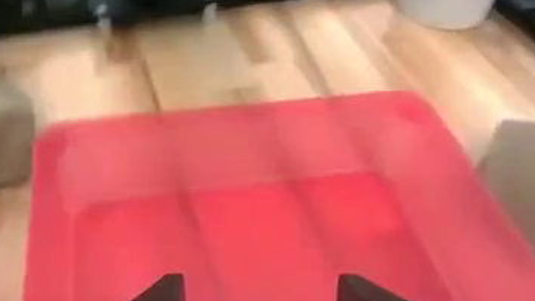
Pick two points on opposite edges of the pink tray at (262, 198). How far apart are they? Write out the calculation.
Physical span ≈ 26.7 cm
Edge pixels: (28, 270), (512, 225)
Span in pixels = sqrt((512 - 28)^2 + (270 - 225)^2) = 486 px
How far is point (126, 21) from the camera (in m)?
0.483
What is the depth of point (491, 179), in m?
0.345
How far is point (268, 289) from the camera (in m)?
0.308
